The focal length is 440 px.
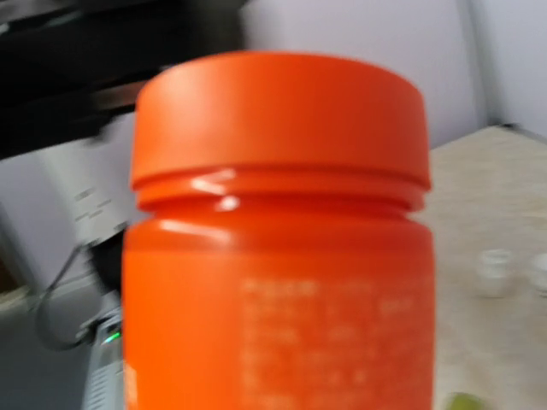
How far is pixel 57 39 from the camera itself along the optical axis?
0.157 meters

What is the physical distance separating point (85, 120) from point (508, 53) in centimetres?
86.4

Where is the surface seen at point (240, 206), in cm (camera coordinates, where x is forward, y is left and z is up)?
(5.5, 0.4, 0.0)

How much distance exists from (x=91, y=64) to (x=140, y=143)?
0.390 ft

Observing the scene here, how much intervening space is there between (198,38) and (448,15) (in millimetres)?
814

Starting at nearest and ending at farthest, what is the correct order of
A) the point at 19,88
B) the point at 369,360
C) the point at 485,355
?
the point at 369,360 → the point at 19,88 → the point at 485,355

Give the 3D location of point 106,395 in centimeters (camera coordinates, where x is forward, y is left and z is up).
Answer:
(50.2, 20.4, -23.9)

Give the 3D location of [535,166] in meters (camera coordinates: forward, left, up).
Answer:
(0.659, -0.444, 0.064)

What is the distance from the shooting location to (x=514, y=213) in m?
0.570

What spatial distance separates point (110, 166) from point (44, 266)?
27.2 cm

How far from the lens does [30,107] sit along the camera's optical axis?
0.155 meters

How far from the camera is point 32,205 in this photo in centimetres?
75.8

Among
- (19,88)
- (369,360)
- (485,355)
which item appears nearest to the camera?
(369,360)

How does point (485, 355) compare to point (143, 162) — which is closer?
point (143, 162)

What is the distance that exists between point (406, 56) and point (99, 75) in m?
0.777

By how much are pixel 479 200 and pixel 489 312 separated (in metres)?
0.245

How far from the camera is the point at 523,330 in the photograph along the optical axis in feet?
1.304

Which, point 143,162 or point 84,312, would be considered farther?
point 84,312

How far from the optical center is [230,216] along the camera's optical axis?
0.054m

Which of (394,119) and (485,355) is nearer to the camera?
(394,119)

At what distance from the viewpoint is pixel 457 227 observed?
23.22 inches

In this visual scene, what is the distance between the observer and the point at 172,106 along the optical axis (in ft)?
0.200

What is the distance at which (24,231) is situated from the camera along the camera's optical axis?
2.531 ft
